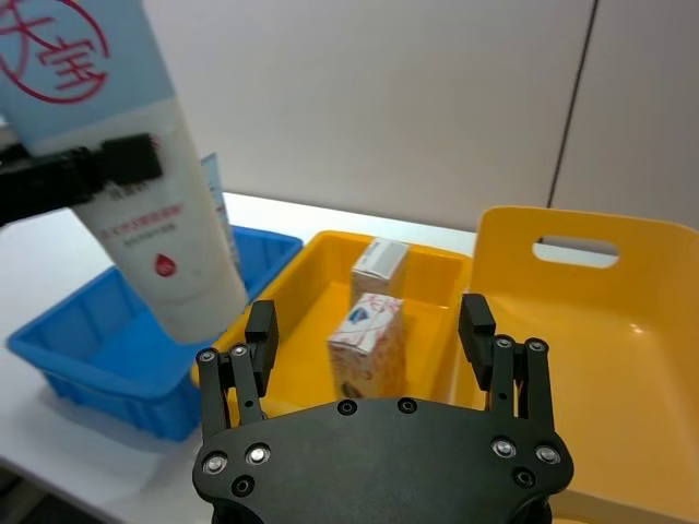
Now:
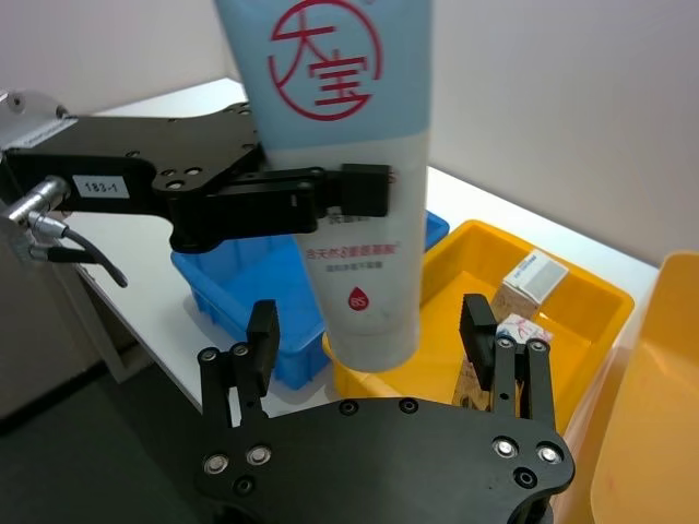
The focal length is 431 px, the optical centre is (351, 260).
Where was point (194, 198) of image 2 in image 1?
out of view
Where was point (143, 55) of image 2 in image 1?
out of view
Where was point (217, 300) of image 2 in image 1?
[72, 372]
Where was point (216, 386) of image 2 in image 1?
on the gripper
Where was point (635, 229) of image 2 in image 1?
[461, 208]
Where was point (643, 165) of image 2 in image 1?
[447, 153]
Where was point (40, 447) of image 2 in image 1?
out of view
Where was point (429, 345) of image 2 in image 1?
[312, 355]
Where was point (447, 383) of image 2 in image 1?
[335, 383]
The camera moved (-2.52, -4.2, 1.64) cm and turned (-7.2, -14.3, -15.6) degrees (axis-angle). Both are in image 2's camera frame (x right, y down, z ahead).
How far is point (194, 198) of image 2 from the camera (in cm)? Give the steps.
Same point in image 1: out of view, so can't triangulate
Depth by eye ~ 13.8 cm
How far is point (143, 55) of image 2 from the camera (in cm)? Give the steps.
Same point in image 1: out of view, so can't triangulate
Depth by eye ~ 83.8 cm
